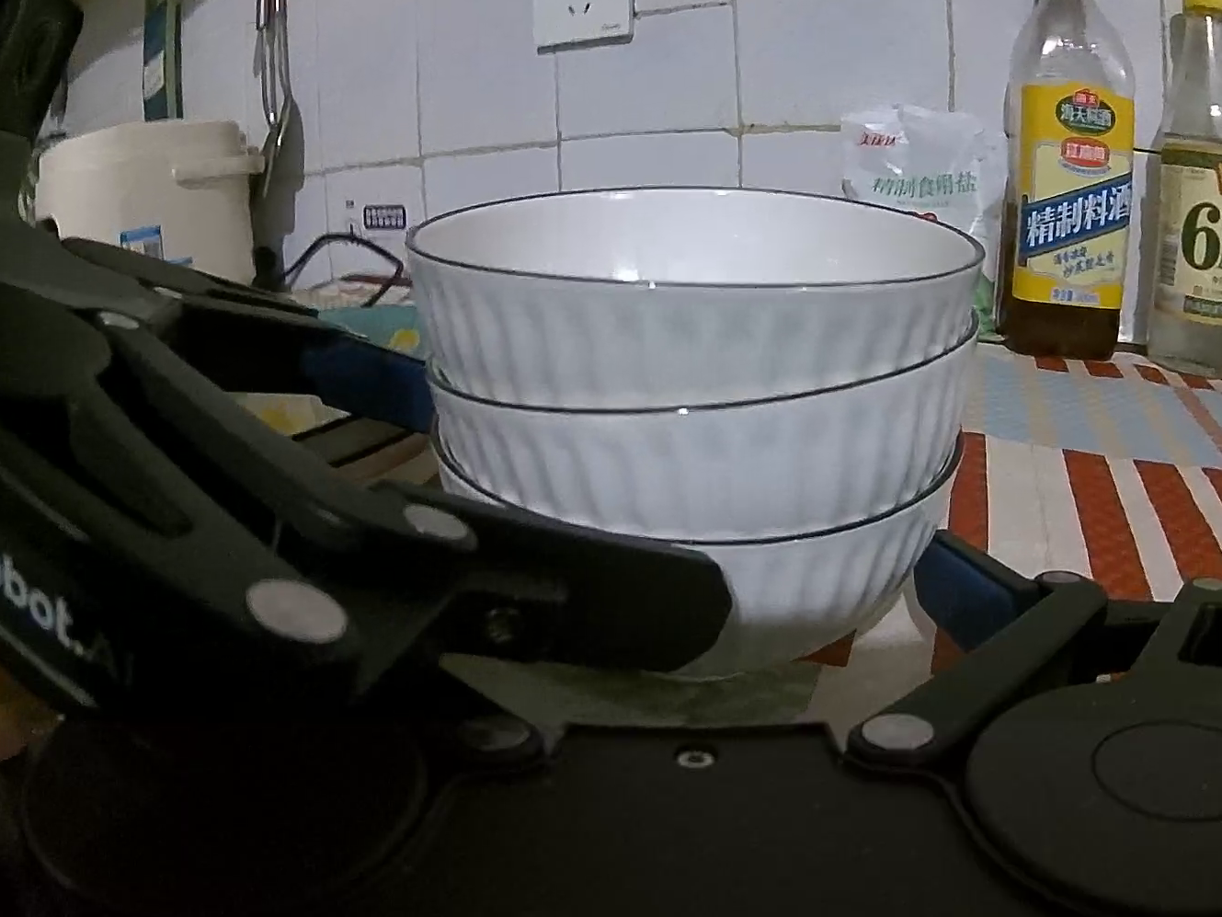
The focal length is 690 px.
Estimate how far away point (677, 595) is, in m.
0.092
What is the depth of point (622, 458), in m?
0.092
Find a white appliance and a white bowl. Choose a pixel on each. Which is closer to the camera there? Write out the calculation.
White appliance: at (159, 189), depth ≈ 48.6 cm
White bowl: at (823, 458), depth ≈ 9.5 cm
Depths: 9.5 < 48.6
Closer to the camera: white bowl
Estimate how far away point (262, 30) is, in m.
0.588
